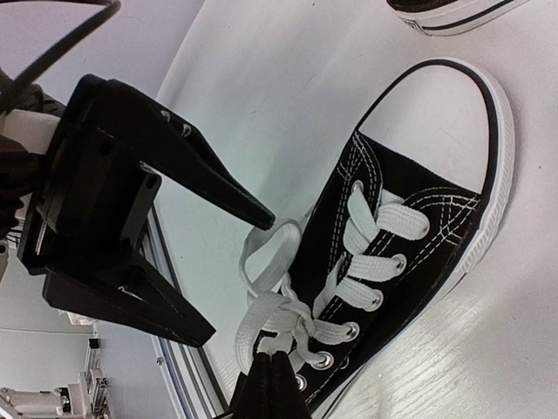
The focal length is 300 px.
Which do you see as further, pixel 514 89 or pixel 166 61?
pixel 166 61

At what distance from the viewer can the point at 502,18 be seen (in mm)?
109

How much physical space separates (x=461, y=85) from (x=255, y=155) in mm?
186

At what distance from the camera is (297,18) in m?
0.244

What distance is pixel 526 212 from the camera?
10.2cm

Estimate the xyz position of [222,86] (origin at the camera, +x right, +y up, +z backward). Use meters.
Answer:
(-0.058, 0.144, -0.328)

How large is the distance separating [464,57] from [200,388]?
34.2 cm

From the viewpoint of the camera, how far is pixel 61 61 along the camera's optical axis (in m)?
0.419

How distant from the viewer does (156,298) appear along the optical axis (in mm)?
141

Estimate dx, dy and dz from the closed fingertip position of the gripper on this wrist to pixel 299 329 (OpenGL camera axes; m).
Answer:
(0.008, 0.003, -0.020)

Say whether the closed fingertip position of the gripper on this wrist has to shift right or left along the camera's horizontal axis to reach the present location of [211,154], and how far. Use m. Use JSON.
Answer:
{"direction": "left", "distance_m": 0.033}

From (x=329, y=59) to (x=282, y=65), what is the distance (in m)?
0.056

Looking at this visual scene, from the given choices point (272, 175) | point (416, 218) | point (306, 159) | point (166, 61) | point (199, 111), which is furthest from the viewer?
point (166, 61)

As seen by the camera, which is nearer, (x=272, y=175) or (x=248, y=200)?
(x=248, y=200)

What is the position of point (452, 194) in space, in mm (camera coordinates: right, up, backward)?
(66, 6, -96)

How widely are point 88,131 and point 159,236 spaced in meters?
0.312

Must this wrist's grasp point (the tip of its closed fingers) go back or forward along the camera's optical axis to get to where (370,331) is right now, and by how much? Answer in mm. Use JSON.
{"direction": "forward", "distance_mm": 25}

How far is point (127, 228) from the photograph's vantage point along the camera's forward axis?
0.153 m

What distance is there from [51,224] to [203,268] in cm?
20.0

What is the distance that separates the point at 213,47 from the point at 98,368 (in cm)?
83.0

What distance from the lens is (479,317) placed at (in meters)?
0.112

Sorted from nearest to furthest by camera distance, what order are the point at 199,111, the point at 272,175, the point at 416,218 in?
1. the point at 416,218
2. the point at 272,175
3. the point at 199,111

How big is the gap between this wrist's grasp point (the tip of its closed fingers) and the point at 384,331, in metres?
0.052

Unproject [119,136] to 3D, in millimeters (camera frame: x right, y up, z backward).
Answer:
(-60, 29, -106)

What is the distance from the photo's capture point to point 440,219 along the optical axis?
101mm

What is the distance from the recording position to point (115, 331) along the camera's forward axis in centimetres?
52.9

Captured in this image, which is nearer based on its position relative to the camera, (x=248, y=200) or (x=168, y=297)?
(x=248, y=200)
